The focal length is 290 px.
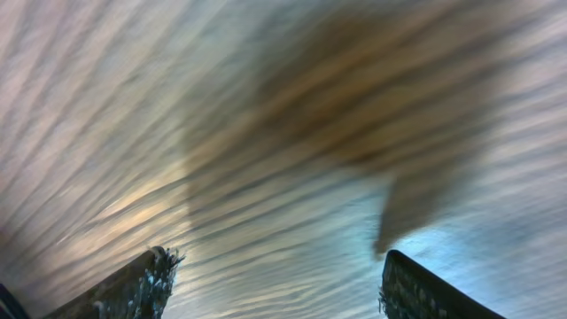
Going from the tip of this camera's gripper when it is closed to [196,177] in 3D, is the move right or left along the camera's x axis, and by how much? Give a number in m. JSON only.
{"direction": "left", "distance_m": 0.031}

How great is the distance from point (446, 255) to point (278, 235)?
59mm

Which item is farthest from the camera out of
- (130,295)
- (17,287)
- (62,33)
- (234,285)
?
(17,287)

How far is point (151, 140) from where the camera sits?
0.336ft

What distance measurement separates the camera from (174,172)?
10.7 centimetres

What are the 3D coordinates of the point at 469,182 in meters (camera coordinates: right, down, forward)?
(0.057, 0.008, 0.087)

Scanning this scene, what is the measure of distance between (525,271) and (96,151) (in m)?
0.159

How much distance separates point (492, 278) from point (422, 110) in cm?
6.7

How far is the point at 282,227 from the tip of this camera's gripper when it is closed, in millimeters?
15

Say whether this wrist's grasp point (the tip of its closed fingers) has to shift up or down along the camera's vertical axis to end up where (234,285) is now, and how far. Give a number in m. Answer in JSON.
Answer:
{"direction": "down", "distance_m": 0.021}

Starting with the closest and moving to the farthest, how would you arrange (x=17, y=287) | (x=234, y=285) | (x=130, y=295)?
1. (x=130, y=295)
2. (x=234, y=285)
3. (x=17, y=287)

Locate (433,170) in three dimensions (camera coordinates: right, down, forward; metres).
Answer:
(0.047, 0.004, 0.087)

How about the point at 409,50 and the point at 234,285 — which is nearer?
the point at 409,50

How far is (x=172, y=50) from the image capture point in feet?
0.287

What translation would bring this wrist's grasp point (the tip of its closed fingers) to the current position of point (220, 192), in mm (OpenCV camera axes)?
(-22, -22, 11)

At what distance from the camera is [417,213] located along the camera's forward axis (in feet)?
0.309

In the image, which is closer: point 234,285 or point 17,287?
point 234,285

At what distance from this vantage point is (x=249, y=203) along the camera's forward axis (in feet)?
0.347

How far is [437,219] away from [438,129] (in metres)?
0.031

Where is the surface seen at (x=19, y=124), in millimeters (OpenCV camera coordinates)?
(-103, -13, 112)

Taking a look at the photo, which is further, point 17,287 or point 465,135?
point 17,287

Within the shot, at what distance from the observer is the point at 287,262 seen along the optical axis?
0.375 ft

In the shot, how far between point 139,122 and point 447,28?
9.8 centimetres

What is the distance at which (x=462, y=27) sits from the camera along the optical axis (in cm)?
7.1

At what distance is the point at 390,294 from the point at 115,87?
11.2 centimetres

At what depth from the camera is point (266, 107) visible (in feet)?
0.293

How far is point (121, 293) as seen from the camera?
6.4 cm
